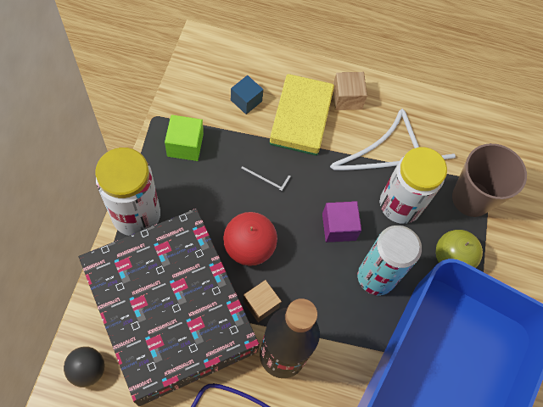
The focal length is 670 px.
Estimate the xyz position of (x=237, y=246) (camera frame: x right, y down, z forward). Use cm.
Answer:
(-4.3, 5.5, 86.1)

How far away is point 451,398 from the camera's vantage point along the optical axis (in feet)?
2.82

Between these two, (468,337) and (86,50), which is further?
(86,50)

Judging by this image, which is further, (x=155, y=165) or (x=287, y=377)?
(x=155, y=165)

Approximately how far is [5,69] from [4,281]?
43.9cm

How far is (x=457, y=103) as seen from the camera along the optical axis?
103.6 centimetres

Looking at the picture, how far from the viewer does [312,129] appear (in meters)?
0.97

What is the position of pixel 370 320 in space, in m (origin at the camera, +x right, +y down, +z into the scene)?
(0.131, 0.156, 0.893)

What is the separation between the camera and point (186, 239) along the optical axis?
860 millimetres

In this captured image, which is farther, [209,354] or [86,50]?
[86,50]

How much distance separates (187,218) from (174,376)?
0.665ft

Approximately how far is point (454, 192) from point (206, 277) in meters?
0.38

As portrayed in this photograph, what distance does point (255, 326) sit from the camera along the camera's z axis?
881 mm

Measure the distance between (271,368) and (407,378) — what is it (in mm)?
182

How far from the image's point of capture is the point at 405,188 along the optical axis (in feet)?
2.80

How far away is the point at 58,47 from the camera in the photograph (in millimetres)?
1204

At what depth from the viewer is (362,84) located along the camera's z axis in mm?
989
